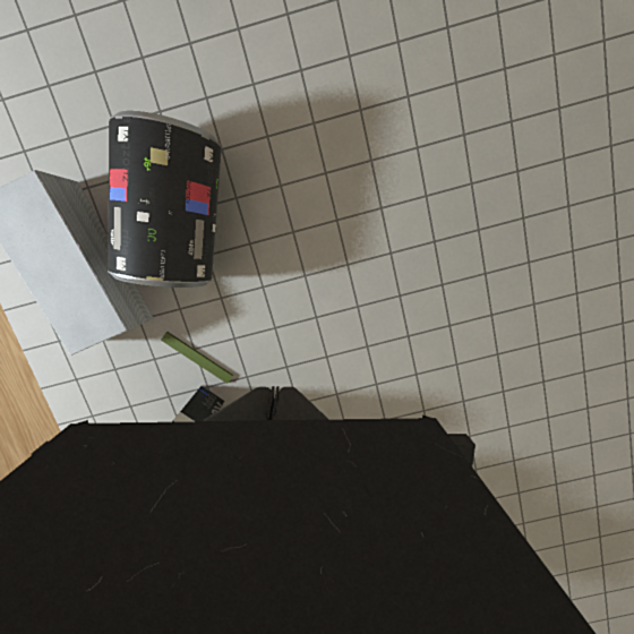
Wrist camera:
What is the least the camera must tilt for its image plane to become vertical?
78°

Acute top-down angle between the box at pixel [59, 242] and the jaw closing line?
66°

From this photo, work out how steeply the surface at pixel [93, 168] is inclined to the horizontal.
0°

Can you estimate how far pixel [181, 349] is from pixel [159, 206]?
14 cm

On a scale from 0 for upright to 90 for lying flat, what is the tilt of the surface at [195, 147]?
40°

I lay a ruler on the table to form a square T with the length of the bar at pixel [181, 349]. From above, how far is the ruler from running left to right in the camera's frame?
51°

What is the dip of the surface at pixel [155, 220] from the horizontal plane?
15°

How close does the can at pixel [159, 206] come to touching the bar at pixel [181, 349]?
5 cm

